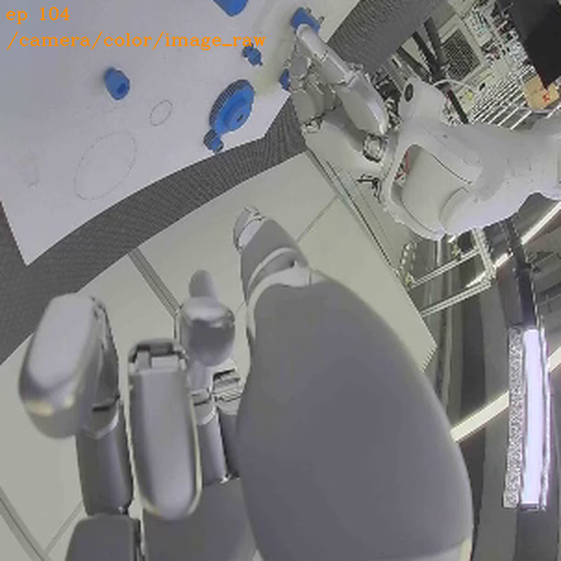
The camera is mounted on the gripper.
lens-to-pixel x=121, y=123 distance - 17 centimetres.
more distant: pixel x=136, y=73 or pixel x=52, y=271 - Pixel x=52, y=271.
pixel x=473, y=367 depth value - 209 centimetres.
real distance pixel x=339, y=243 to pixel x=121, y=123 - 115 centimetres.
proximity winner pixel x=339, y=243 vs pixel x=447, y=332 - Pixel x=339, y=243.
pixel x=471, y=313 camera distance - 234 centimetres.
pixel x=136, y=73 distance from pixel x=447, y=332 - 278 centimetres.
